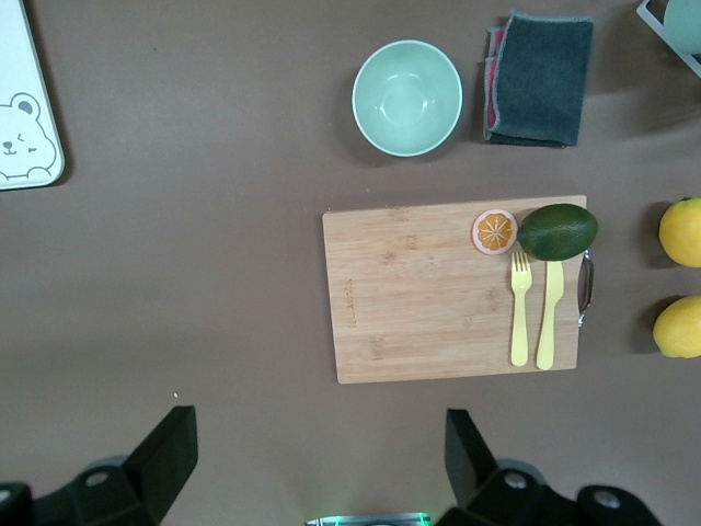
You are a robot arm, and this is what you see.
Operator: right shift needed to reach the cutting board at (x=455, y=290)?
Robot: Yes
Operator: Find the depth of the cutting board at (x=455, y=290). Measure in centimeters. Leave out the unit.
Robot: 55.5
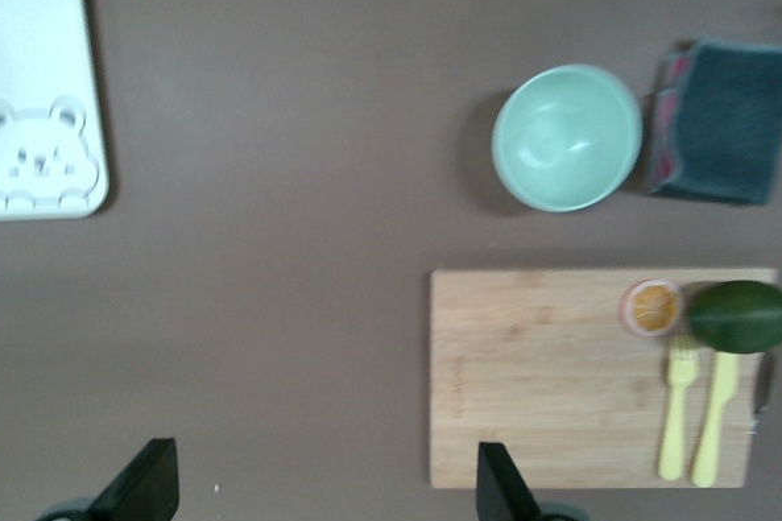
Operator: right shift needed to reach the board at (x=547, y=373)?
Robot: Yes
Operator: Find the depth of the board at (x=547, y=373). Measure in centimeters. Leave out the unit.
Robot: 51.7
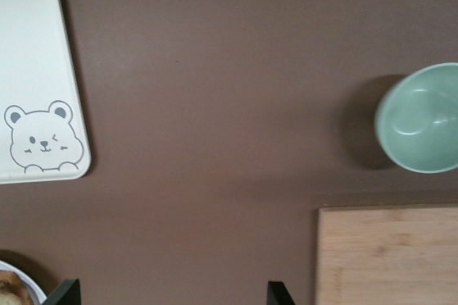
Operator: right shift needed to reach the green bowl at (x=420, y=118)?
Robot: Yes
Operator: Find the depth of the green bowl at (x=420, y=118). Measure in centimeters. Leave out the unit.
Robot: 38.2
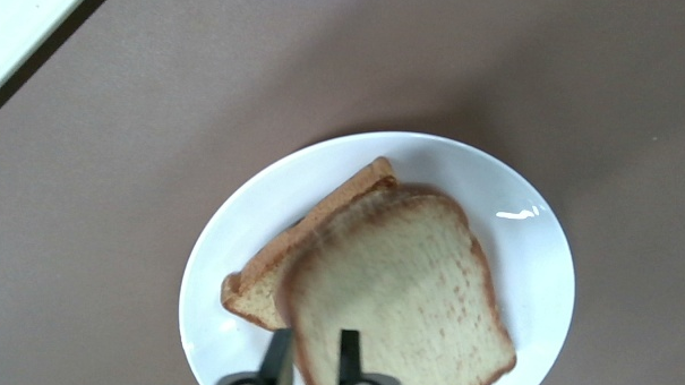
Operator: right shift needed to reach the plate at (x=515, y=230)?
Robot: Yes
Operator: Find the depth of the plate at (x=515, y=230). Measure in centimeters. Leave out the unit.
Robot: 24.1
